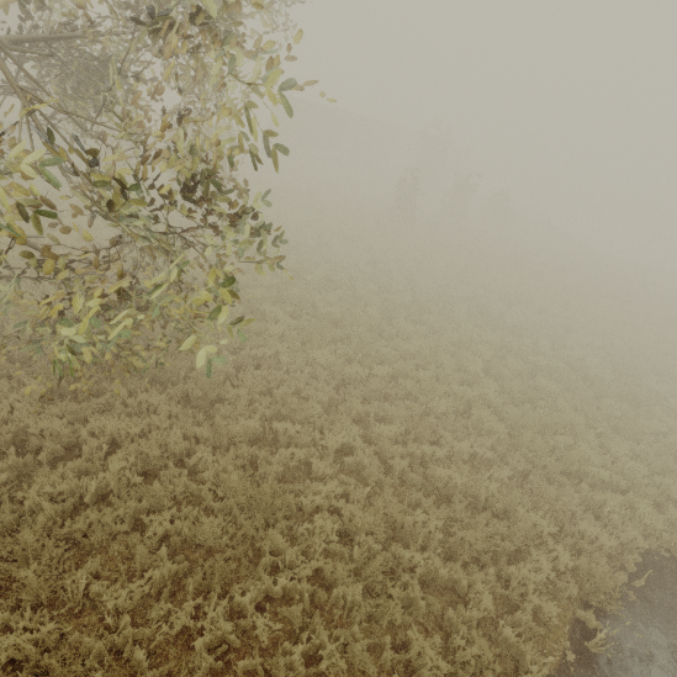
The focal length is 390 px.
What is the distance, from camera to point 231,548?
17.6 feet

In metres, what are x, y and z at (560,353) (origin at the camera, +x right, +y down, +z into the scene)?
(7.75, 0.53, 13.89)

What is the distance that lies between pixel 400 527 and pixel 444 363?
19.7ft

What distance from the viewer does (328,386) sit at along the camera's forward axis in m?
9.10

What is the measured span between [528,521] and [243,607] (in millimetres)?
4939

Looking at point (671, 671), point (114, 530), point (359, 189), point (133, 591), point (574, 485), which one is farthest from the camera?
point (359, 189)

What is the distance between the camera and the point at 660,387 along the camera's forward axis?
13.5 m

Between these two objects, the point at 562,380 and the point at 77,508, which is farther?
the point at 562,380

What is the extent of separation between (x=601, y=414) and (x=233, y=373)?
32.6 feet

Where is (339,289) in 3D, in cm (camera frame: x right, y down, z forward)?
(4, -179, 1452)

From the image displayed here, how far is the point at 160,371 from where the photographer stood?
8.15 meters

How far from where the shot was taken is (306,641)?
4.88 meters

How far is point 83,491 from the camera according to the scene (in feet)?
18.9

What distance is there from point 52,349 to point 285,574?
247 inches

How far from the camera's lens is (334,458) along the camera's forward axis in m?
7.70

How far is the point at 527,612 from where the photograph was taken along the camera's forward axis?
5.75 meters

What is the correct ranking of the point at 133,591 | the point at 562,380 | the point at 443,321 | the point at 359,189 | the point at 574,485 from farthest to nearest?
the point at 359,189 → the point at 443,321 → the point at 562,380 → the point at 574,485 → the point at 133,591

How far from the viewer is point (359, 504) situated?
20.5ft

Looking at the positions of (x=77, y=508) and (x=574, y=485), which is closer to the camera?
(x=77, y=508)

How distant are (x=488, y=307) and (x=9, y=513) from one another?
1552 cm

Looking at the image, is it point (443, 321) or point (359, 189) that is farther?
point (359, 189)
